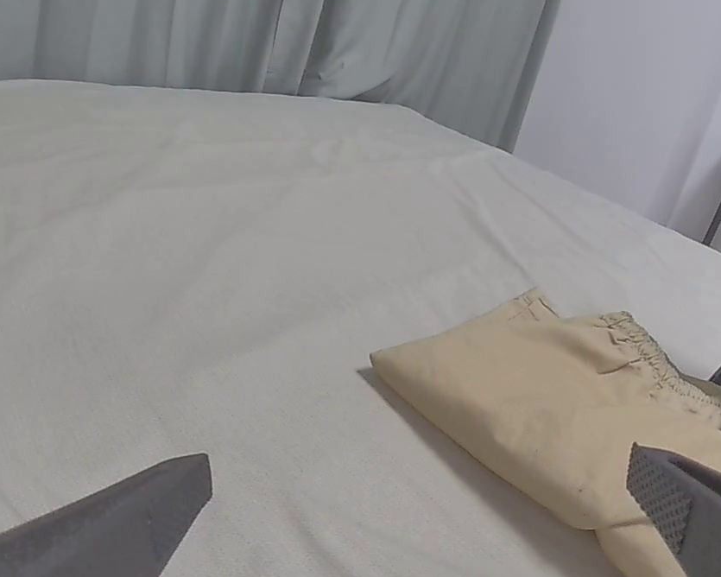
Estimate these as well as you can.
The distance between the lens and pixel 161,335 is thirty centimetres.
Measured from the camera, pixel 449,60 is one hundred sixty-three centimetres away.
Comparing pixel 436,285 with pixel 578,541, the nearer to the camera is pixel 578,541.
